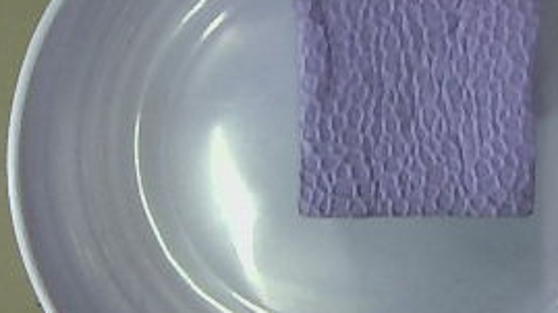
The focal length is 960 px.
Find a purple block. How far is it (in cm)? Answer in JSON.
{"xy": [415, 32], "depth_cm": 21.6}
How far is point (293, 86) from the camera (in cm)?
28.3
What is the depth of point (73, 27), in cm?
26.0
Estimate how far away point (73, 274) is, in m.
0.281
